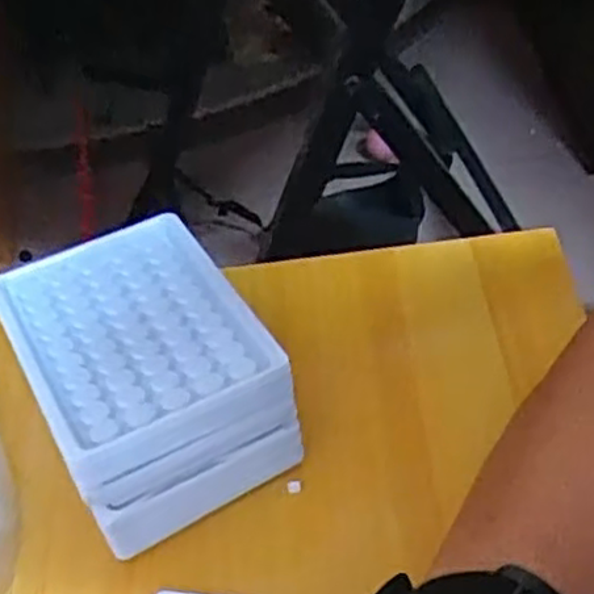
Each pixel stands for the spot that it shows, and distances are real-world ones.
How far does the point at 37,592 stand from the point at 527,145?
3.822 feet

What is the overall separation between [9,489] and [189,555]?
0.091 meters

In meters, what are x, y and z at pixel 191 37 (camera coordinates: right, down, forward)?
(-0.145, -0.359, 1.252)

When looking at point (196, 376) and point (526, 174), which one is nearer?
point (196, 376)

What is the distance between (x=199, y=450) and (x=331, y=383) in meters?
0.101

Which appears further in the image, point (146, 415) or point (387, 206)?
point (387, 206)

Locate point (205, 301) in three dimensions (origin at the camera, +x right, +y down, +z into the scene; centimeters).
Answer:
(-4.2, 0.3, 40.3)

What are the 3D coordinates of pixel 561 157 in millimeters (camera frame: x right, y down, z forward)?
(427, -225, 1391)

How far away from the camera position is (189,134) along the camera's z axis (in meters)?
1.450

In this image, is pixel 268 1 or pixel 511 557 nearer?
pixel 511 557

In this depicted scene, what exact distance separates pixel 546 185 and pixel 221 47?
549 millimetres

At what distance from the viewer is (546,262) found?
0.499 metres

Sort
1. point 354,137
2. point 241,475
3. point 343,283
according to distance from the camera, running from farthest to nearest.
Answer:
point 354,137 → point 343,283 → point 241,475

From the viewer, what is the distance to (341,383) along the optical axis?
448 millimetres

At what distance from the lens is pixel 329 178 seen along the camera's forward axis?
134.9 cm

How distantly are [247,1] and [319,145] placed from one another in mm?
233

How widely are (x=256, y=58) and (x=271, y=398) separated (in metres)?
0.993

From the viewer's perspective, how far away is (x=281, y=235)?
1.189m

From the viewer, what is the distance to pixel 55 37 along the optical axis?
4.173ft

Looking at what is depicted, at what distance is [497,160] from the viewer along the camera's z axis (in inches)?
55.00

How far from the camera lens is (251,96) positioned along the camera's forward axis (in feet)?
4.501

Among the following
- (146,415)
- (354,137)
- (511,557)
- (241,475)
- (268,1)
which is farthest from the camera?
(354,137)

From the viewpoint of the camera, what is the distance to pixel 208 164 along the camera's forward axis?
152.9cm
